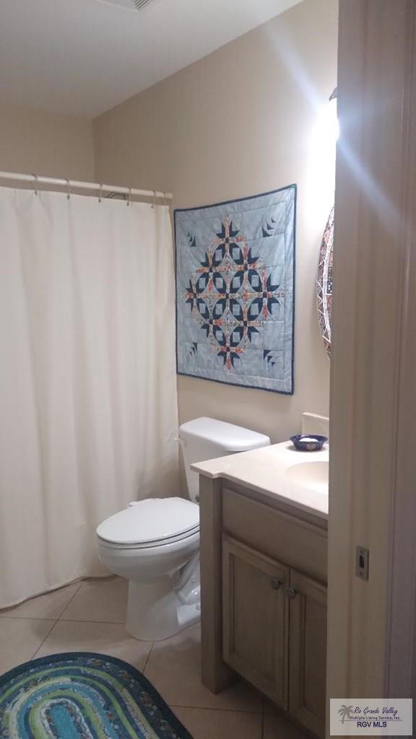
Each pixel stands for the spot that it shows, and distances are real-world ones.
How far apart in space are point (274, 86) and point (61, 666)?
2219 millimetres

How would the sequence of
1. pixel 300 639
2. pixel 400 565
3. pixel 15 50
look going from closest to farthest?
1. pixel 400 565
2. pixel 300 639
3. pixel 15 50

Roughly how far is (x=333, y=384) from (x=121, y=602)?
1741 mm

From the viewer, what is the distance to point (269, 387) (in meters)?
2.07

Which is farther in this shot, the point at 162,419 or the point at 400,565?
the point at 162,419

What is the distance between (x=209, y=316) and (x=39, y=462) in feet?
3.19

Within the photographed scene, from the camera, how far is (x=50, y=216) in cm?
216

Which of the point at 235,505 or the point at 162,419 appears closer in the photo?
the point at 235,505

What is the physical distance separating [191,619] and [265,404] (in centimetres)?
91

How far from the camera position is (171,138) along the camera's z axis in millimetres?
2439

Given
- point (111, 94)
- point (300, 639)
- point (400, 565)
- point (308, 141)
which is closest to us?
point (400, 565)

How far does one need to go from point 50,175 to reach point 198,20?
4.26ft

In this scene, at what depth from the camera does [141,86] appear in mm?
2514

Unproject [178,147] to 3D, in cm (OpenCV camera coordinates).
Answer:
(-14, -102, 241)

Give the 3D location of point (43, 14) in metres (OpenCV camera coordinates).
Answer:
(-0.60, -1.29, 1.90)

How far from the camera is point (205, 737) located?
1533 millimetres

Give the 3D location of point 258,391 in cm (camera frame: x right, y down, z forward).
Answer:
(21, 9, 213)

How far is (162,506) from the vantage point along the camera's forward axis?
2139mm

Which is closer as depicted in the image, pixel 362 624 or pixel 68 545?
pixel 362 624

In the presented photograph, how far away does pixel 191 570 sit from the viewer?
7.29 ft

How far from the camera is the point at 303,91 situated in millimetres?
1827

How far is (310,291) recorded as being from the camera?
1876 mm

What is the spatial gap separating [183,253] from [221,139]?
52cm
